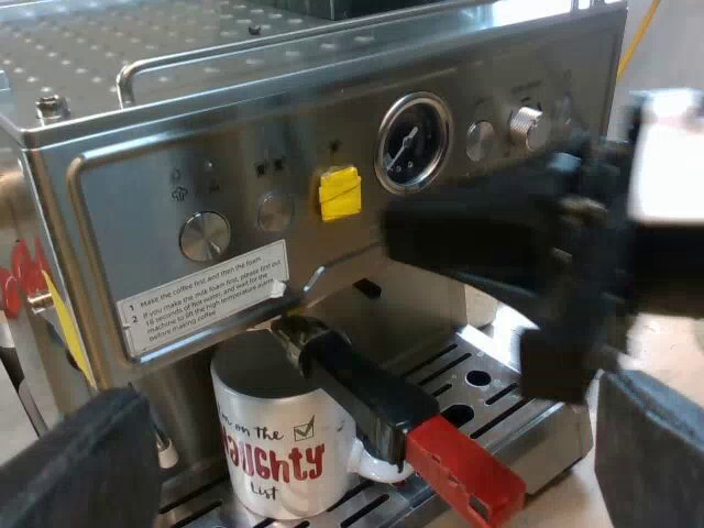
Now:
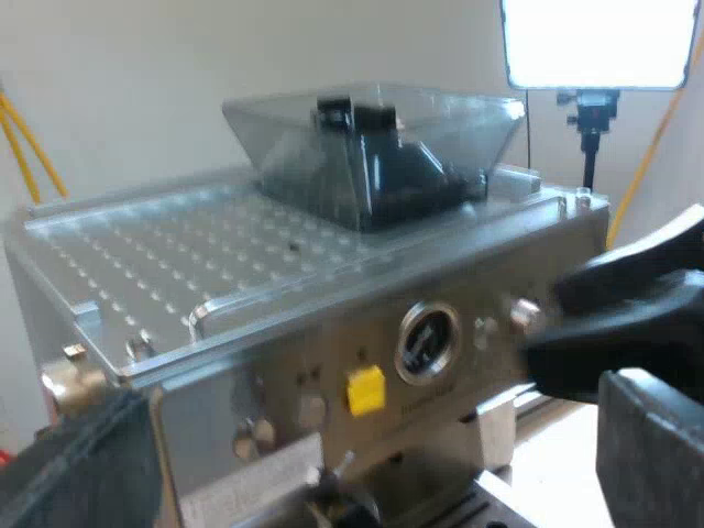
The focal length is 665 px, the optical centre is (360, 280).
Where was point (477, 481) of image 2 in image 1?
[460, 334]
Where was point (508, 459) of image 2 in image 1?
[491, 319]
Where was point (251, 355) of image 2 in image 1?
[195, 129]
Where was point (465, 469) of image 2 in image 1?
[446, 323]
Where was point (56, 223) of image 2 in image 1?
out of view
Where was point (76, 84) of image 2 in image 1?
out of view
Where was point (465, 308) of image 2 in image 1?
[459, 108]
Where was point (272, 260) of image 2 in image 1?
[226, 40]
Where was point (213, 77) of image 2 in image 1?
out of view
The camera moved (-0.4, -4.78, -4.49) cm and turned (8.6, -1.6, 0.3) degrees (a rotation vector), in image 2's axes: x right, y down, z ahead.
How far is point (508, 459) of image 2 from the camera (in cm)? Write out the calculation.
Same point in image 1: (491, 319)
Lens distortion: small
Without the rotation = (491, 319) rotated by (-8.6, 1.6, -0.3) degrees = (514, 421)
Disparity in y = 421 - 459 = -38 px
Pixels from centre = 421 - 280 = 141 px
Depth = (focal length × move down - pixels from centre × move ahead) / disparity = (665 × (-4.78) - 141 × (-4.49)) / (-38) = (-3178.7 - (-633.09)) / (-38) = -2545.61 / (-38) = 67.0 cm
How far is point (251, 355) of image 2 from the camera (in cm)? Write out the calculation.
Same point in image 1: (195, 129)
Lens distortion: small
Without the rotation = (195, 129) rotated by (-8.6, 1.6, -0.3) degrees = (218, 233)
Disparity in y = 233 - 355 = -122 px
Pixels from centre = 233 - 280 = -47 px
Depth = (focal length × move down - pixels from centre × move ahead) / disparity = (665 × (-4.78) - (-47) × (-4.49)) / (-122) = (-3178.7 - 211.03) / (-122) = -3389.73 / (-122) = 27.8 cm
